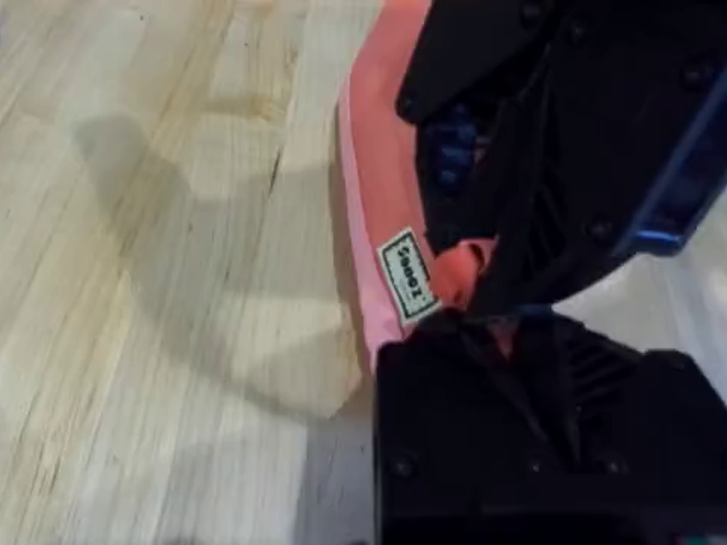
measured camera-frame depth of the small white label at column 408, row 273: 22.2 cm
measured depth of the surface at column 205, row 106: 31.2 cm
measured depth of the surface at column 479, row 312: 15.7 cm
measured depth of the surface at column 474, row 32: 14.8 cm
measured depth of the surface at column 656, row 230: 12.5 cm
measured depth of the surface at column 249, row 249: 27.0 cm
